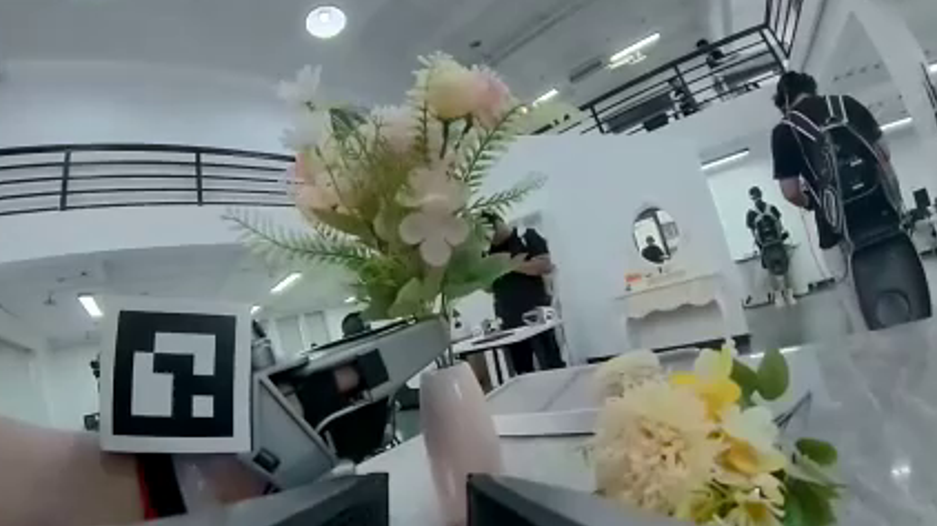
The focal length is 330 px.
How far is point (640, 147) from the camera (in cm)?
283.2
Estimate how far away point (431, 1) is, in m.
4.13
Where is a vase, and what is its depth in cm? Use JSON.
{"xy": [456, 440], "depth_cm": 22.1}
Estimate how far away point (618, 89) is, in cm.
402.2
